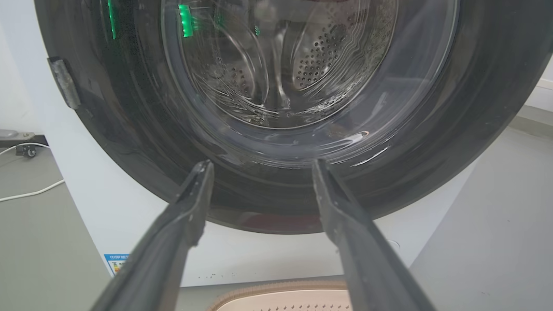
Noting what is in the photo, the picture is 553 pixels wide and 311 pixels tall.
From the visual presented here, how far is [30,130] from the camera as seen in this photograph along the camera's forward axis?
0.858 metres

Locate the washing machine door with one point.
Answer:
(301, 76)

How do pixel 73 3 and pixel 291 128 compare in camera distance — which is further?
pixel 291 128

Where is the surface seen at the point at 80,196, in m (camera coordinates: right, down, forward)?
(-0.274, 0.057, 0.341)

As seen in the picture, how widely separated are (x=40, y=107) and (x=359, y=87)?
0.394 meters

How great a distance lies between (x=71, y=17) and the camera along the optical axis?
0.661 feet

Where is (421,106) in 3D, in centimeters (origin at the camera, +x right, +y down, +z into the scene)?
(18.2, -6.2, 32.2)

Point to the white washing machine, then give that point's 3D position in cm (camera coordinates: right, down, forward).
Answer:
(93, 195), at (-25.5, 5.6, 34.2)

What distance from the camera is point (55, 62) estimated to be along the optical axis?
0.709 ft

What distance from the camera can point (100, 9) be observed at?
0.689ft

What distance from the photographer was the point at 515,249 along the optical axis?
26.61 inches

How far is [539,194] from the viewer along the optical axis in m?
0.877

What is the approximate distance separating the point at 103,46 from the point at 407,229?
1.765ft

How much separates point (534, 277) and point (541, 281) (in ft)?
0.049

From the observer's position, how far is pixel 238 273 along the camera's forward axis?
48.4 centimetres

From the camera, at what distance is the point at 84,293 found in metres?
0.495

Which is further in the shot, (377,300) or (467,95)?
(467,95)

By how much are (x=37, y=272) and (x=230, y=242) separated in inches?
18.54

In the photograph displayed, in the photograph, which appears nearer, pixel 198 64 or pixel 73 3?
pixel 73 3
